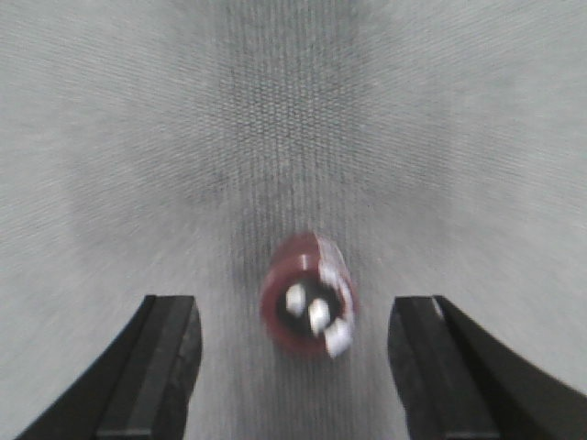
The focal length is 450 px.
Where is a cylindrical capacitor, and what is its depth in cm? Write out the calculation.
Location: (308, 300)
Edge pixels: (261, 288), (355, 298)
Apparent span = √((355 − 261)² + (298 − 288)²) = 95 px
True span ≈ 3.0 cm
Depth = focal length × true span ÷ apparent span = 450 × 3.0 ÷ 95 = 14.2 cm
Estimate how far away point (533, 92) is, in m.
0.169
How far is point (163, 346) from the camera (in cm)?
9.1
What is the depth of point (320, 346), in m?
0.145
